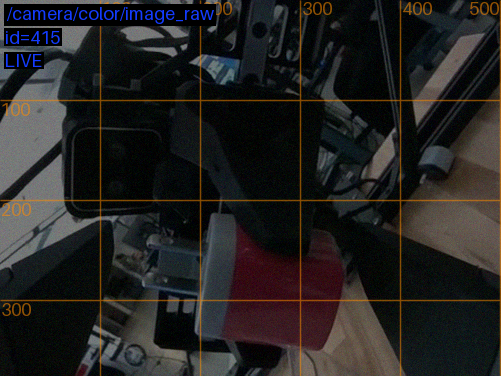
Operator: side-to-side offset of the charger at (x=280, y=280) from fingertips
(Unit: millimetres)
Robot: Around 7 millimeters right.
